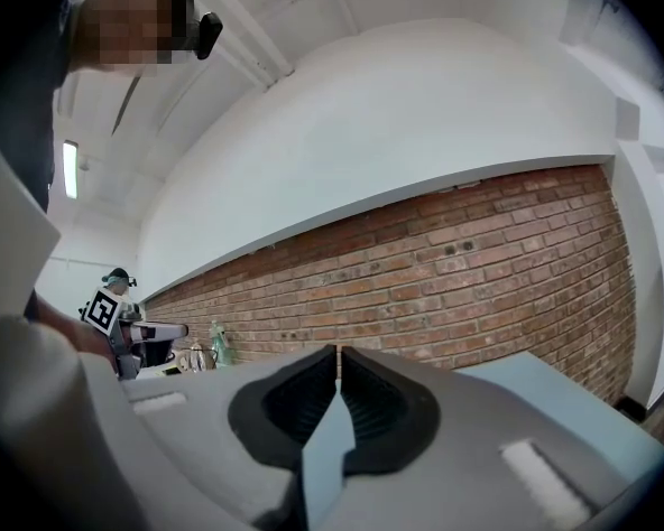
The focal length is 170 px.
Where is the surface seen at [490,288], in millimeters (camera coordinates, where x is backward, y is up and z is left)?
(-465, -81, -558)

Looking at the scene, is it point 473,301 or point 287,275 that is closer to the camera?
point 473,301

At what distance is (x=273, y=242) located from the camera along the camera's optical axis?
789mm

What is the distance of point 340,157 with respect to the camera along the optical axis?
59.6 cm

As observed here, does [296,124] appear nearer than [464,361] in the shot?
No

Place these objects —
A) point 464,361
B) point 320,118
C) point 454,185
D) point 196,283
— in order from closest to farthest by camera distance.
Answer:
point 464,361
point 454,185
point 320,118
point 196,283

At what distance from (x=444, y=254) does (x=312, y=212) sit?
0.51 meters

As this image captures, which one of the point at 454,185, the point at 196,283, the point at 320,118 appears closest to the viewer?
the point at 454,185

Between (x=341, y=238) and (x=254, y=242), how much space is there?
0.40 metres

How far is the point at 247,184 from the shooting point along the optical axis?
812mm

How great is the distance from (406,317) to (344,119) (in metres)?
0.86

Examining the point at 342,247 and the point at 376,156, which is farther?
the point at 342,247

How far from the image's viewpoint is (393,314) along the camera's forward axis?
23.52 inches

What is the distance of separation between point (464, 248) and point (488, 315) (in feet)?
0.84

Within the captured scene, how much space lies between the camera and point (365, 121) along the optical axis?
22.40 inches

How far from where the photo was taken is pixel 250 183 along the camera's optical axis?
0.80 metres

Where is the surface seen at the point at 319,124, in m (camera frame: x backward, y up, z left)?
(-0.662, 0.654, 0.064)

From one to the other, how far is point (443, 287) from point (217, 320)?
1.32 m

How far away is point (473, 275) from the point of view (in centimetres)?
49.5

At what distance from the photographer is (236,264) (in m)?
0.97

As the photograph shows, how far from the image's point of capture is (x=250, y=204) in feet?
2.55

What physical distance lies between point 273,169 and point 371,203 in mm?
515

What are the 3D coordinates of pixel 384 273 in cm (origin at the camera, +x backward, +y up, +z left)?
(-62.7, -3.2, -19.7)
